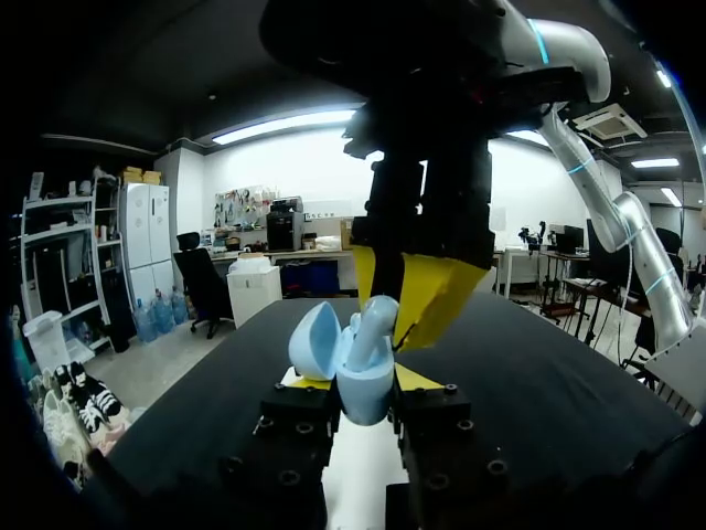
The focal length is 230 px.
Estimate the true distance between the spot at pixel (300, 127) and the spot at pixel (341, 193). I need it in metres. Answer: 1.277 metres
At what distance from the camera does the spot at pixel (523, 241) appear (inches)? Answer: 102.9 inches
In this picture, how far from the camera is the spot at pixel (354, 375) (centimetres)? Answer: 8.3 centimetres
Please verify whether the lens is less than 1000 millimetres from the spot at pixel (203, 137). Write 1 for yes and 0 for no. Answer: 0
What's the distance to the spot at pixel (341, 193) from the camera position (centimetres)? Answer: 295.2 centimetres
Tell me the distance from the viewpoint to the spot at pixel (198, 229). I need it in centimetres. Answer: 291.7 centimetres
